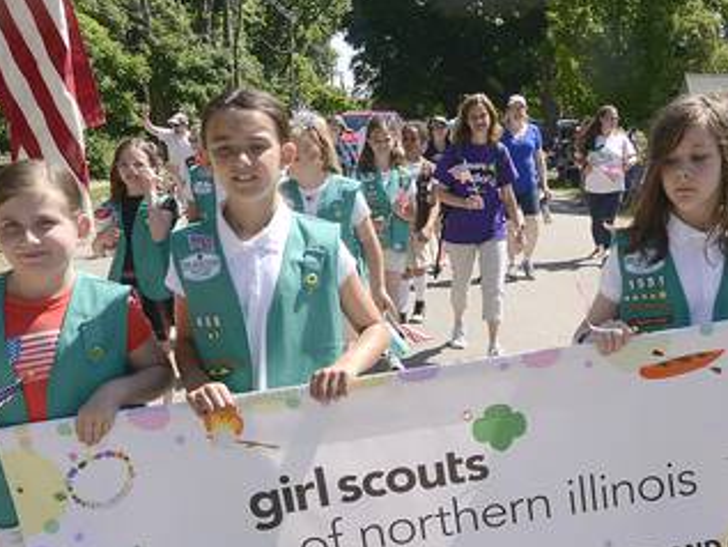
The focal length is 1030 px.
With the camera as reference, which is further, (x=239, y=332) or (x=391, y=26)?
(x=391, y=26)

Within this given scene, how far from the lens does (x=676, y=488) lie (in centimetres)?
294

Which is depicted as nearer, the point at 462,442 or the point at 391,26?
the point at 462,442

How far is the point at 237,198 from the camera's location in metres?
2.97

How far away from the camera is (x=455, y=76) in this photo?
5458 cm

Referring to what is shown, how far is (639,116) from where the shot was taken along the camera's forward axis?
29.1m

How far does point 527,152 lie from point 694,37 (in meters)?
20.4

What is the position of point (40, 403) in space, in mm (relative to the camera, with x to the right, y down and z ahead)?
(-885, 361, 2832)

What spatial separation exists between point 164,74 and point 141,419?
1591 inches

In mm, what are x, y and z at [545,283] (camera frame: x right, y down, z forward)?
(2180, 141, 12258)

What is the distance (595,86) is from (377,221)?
2204 cm

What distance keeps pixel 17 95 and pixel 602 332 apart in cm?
229

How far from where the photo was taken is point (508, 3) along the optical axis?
5107 centimetres

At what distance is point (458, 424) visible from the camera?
286 cm

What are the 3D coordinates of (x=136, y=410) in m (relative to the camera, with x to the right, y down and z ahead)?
(-0.60, 0.37, 2.73)

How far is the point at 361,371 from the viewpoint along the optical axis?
9.50 ft

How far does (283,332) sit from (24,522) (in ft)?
2.87

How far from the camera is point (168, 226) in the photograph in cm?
554

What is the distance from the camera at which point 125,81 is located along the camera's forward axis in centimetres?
3672

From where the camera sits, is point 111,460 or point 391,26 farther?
point 391,26

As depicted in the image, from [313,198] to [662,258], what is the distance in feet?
11.8
